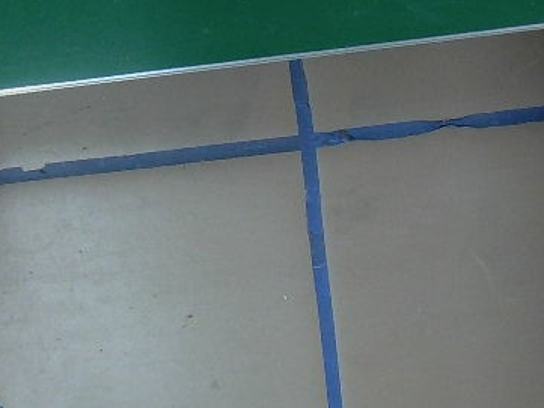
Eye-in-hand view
range to the surface at (400, 57) - 0.463 m
depth to the surface at (95, 167) - 0.483 m
the surface at (347, 282) camera range - 0.481 m
which farther the surface at (406, 395) or the surface at (264, 56) - the surface at (406, 395)
